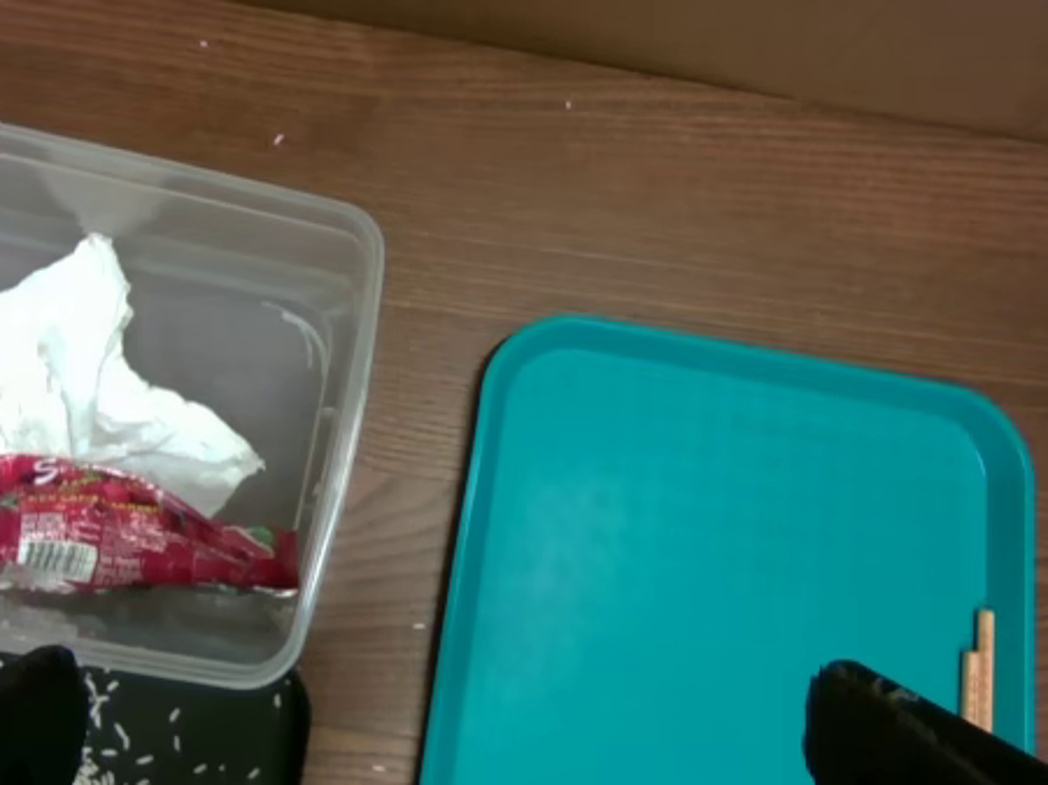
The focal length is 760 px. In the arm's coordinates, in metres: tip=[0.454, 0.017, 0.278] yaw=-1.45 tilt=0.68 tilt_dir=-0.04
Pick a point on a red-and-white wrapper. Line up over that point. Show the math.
Red-and-white wrapper: at (133, 541)
Where the gripper would land: (372, 611)
Gap right in the image ≈ -0.106 m
Gap up in the image ≈ 0.030 m
Image right, in the arm's axes = (cos(yaw), sin(yaw)) = (cos(-1.45), sin(-1.45)) = (0.121, -0.993)
Image up, in the arm's axes = (-sin(yaw), cos(yaw)) = (0.993, 0.121)
Move = gap right · image right + gap up · image up = -0.106 · (0.121, -0.993) + 0.030 · (0.993, 0.121) = (0.017, 0.109) m
Target = tip + move = (0.454, 0.017) + (0.017, 0.109) = (0.471, 0.126) m
Distance to move = √(0.017² + 0.109²) = 0.110 m
Lined up before moving (within 0.02 m)? 0.110 ≥ 0.02, so no
